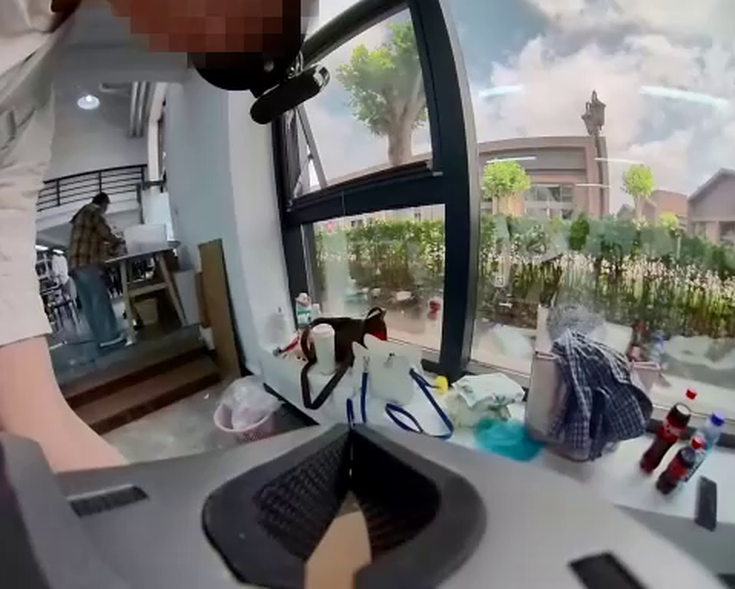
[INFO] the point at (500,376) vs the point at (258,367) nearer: the point at (500,376)
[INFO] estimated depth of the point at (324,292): 1450 mm
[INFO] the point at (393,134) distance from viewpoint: 806 mm
